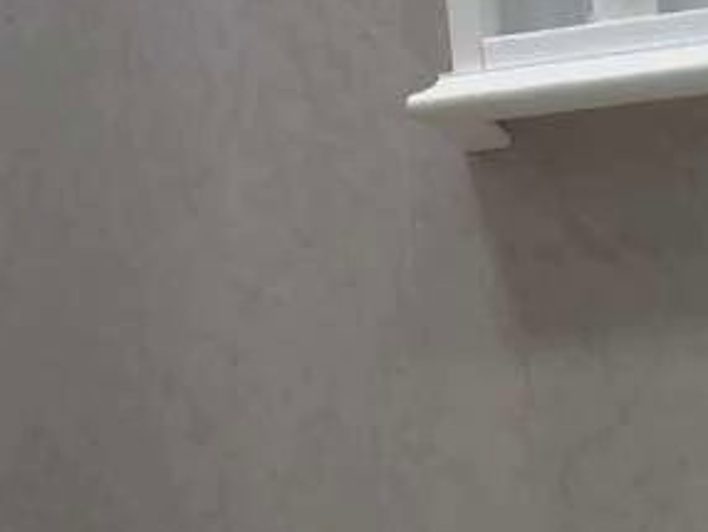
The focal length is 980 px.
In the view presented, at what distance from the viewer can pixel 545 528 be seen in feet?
2.010

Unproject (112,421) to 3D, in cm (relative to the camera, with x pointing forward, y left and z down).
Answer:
(71.9, 17.1, 11.4)

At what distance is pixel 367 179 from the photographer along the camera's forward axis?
66.0cm

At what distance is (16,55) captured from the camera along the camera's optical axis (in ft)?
2.460

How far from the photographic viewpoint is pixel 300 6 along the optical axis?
679 millimetres

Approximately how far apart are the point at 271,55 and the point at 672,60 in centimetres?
29.5

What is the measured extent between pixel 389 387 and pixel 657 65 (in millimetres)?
278

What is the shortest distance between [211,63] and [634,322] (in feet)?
1.096

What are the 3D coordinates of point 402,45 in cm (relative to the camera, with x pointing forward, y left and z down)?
(65.5, -3.3, -14.0)

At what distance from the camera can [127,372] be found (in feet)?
2.349

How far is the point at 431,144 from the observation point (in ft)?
2.121

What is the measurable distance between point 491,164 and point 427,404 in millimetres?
162

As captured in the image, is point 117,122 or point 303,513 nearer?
point 303,513

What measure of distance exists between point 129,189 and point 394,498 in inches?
11.17

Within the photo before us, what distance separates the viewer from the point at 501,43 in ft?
1.732

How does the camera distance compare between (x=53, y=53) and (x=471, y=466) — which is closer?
(x=471, y=466)

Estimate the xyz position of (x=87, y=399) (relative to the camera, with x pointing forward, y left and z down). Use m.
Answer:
(0.726, 0.189, 0.098)

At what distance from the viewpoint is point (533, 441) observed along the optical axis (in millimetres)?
617

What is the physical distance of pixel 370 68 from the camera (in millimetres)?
662

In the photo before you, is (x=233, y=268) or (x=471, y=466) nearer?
(x=471, y=466)

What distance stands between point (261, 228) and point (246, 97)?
88 millimetres
